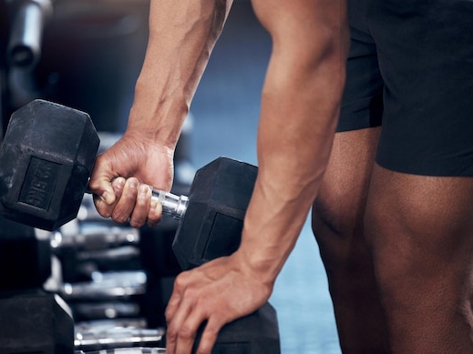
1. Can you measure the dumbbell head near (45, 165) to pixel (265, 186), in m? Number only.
0.27
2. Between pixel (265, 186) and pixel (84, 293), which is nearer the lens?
pixel (265, 186)
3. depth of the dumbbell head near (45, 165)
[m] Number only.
1.62
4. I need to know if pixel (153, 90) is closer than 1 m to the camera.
Nope.
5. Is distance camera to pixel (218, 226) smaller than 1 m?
Nope.
